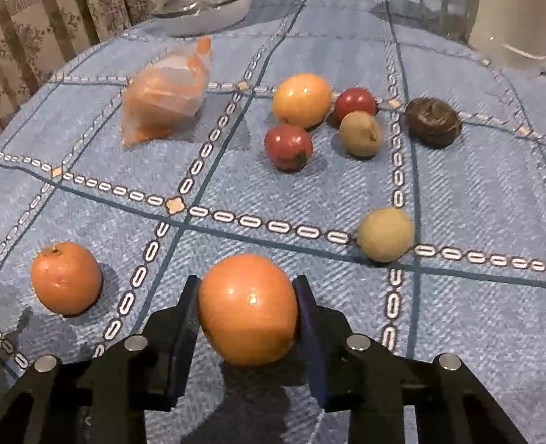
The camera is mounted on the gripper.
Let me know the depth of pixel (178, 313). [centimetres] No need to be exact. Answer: 9 cm.
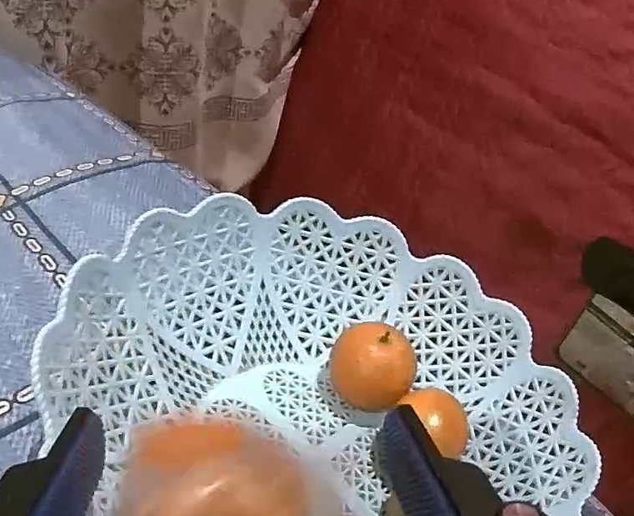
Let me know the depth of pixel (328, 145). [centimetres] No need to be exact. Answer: 106 cm.
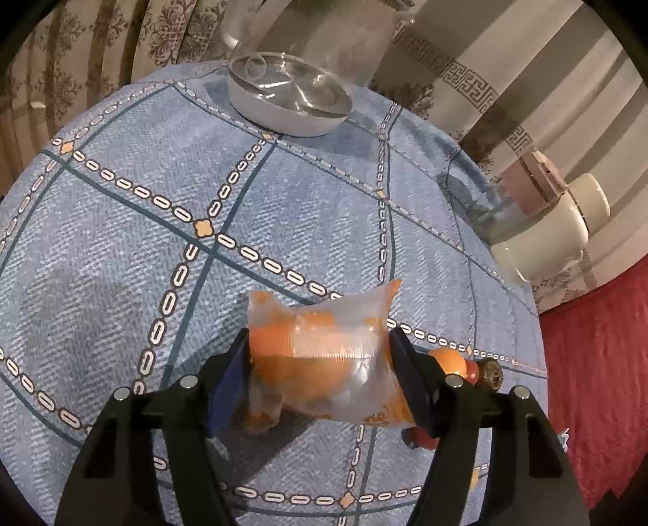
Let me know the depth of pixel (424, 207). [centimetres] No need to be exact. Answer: 28 cm.
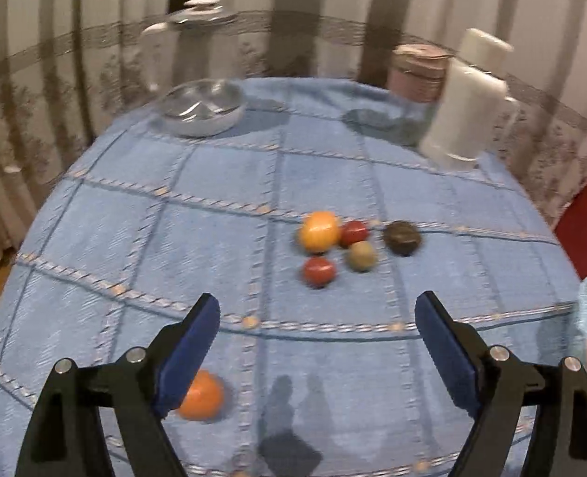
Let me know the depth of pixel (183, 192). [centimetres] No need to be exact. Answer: 31 cm.
